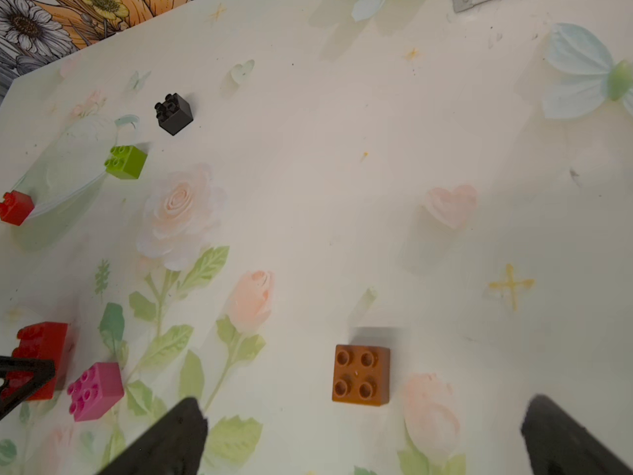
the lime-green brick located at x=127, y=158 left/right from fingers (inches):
10.9 left
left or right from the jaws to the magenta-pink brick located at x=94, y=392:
left
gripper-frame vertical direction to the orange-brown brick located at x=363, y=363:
down
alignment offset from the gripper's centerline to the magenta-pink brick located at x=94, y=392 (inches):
8.8 left; 6.1 down
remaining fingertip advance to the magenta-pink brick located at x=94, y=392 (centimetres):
12.1
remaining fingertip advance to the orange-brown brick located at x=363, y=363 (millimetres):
84
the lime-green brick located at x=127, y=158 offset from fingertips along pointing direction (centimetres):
30.7
